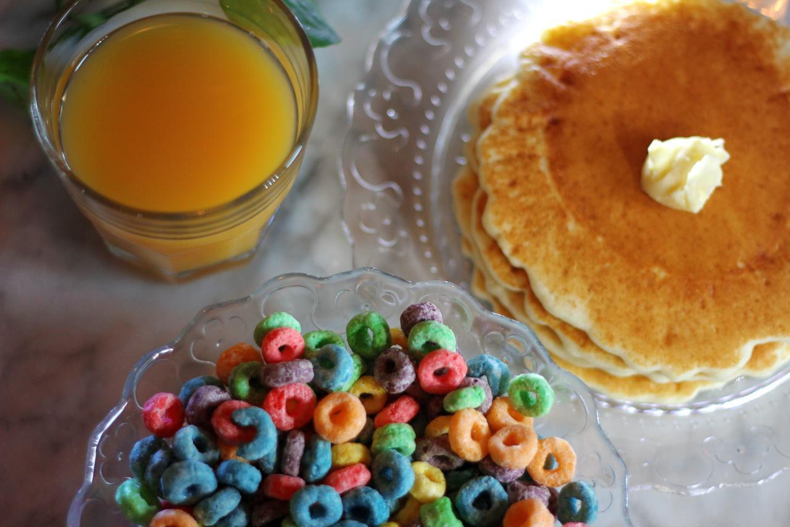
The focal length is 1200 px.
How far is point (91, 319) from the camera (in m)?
0.403
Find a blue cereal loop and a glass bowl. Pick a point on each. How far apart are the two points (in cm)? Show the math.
Blue cereal loop: pixel (188, 482), depth ≈ 31.5 cm
Glass bowl: pixel (336, 316), depth ≈ 38.2 cm
Gap in the image plane ≈ 5.4 cm
Depth gap = 38.2 − 31.5 = 6.7 cm
Total distance = √(gap in the image plane² + depth gap²) = √(5.4² + 6.7²) = 8.6 cm
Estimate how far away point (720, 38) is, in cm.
42.3
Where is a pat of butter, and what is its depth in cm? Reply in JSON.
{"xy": [683, 171], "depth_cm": 38.8}
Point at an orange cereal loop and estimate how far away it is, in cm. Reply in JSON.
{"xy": [339, 417], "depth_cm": 32.8}
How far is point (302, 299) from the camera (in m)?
0.378
